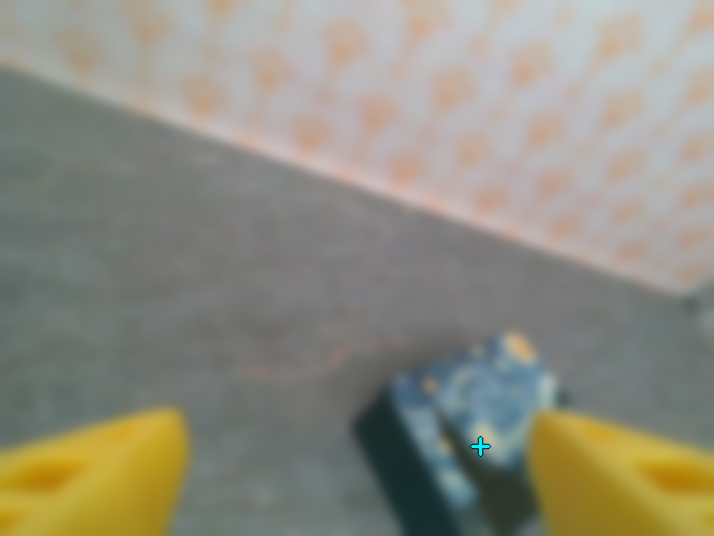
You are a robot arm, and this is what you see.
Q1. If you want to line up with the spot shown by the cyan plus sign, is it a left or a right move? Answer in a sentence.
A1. Relative to my fingers, the spot shown by the cyan plus sign is on my right.

